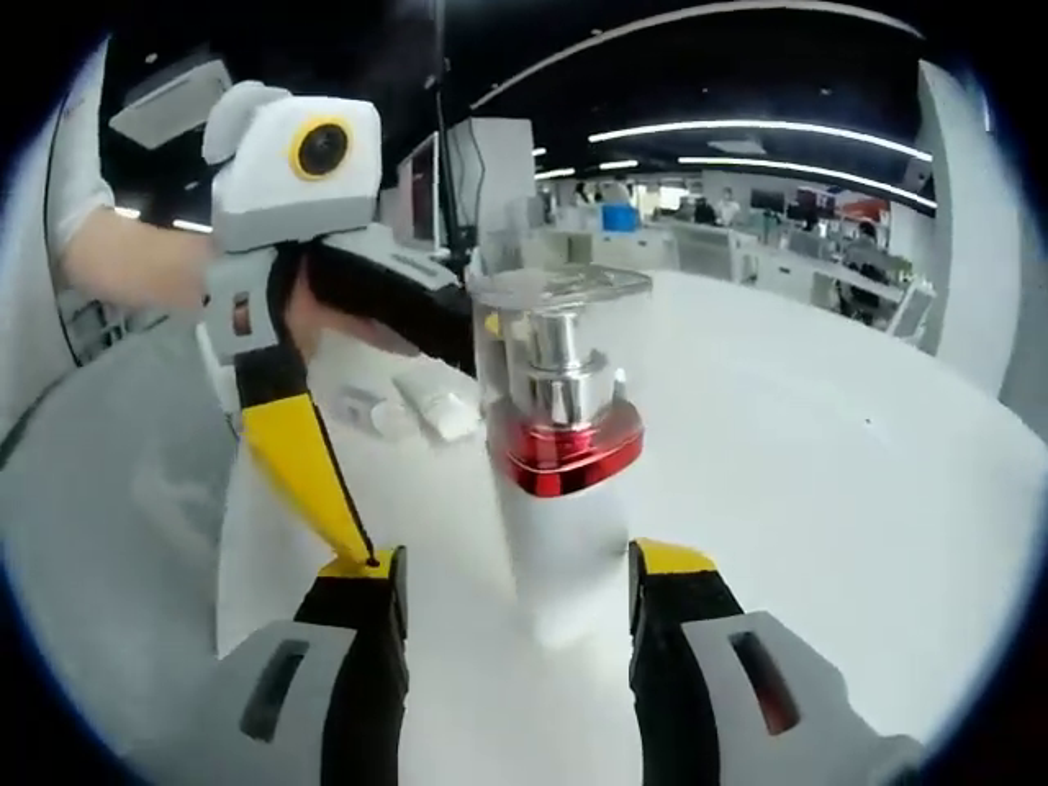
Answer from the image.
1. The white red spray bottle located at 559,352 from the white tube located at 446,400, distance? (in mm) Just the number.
253
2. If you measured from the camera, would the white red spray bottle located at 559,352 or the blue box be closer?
white red spray bottle
